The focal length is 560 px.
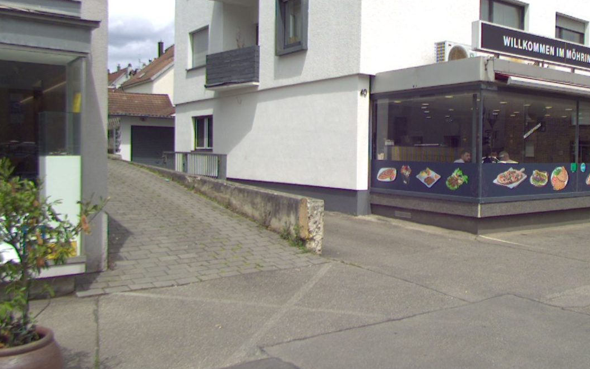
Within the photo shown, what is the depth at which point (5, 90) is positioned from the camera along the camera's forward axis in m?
10.8

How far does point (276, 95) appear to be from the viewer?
1471 cm

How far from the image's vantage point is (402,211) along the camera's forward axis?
1148 centimetres

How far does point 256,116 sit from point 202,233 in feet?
27.1

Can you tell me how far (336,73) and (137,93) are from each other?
43.2 meters

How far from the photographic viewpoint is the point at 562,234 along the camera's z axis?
9.94m

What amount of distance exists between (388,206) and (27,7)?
7937 millimetres

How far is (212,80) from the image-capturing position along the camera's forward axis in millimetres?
16806

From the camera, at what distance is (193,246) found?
726cm

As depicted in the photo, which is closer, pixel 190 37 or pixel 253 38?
pixel 253 38

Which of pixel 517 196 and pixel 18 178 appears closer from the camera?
pixel 18 178

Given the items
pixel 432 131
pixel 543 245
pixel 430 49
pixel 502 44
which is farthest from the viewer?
pixel 432 131

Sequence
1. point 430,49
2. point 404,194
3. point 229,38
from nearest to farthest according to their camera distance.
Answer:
point 404,194
point 430,49
point 229,38

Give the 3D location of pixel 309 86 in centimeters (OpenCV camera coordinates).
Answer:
(37, -226, 1337)

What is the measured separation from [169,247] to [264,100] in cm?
872

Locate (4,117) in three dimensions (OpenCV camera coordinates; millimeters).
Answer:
(-5327, -1214, 10838)

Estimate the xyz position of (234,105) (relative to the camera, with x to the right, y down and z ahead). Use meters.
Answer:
(-1.80, -2.26, 16.86)

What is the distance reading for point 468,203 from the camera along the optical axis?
987 cm

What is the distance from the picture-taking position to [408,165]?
36.7 feet

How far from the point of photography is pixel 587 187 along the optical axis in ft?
37.7

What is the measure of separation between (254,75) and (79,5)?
9.42 meters

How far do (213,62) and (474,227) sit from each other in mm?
9886

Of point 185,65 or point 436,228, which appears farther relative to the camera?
point 185,65
